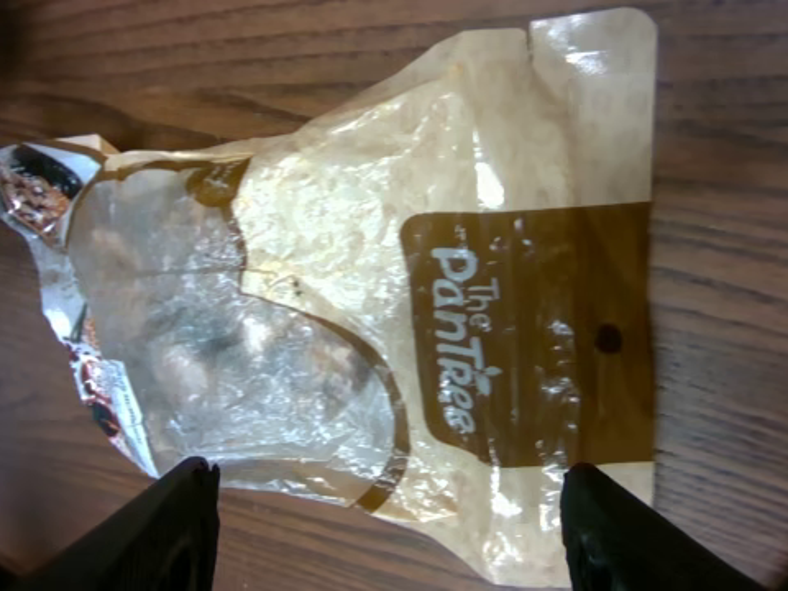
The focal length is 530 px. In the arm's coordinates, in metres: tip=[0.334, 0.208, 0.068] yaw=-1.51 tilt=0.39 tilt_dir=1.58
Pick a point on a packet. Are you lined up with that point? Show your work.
Packet: at (347, 293)
Spot straight below the gripper: (481, 355)
Offset right in the picture ≈ -0.039 m
Offset up in the picture ≈ 0.010 m
Picture right, in the arm's axes = (cos(yaw), sin(yaw)) = (cos(-1.51), sin(-1.51)) = (0.061, -0.998)
Picture up, in the arm's axes = (-sin(yaw), cos(yaw)) = (0.998, 0.061)
Move = offset right * picture right + offset up * picture up = -0.039 * (0.061, -0.998) + 0.010 * (0.998, 0.061) = (0.008, 0.040) m
Target = tip + move = (0.334, 0.208) + (0.008, 0.040) = (0.342, 0.248) m
Distance to move = sqrt(0.008^2 + 0.040^2) = 0.041 m
Lined up (within 0.02 m)? 0.041 >= 0.02, so no
